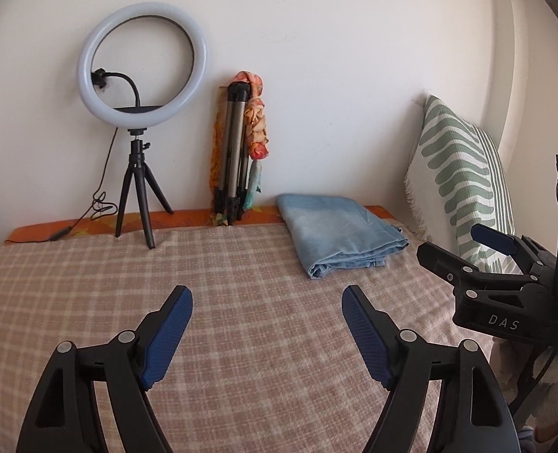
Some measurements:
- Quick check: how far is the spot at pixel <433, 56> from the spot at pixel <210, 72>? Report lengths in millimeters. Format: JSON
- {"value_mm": 577}
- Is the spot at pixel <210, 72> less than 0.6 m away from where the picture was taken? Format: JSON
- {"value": true}
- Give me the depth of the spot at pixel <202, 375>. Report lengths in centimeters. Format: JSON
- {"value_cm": 22.4}
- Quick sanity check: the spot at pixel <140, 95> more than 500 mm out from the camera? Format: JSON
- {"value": false}
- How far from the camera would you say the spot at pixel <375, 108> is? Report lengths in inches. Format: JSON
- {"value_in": 18.6}
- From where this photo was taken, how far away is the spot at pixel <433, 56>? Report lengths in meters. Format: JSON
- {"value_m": 0.410}
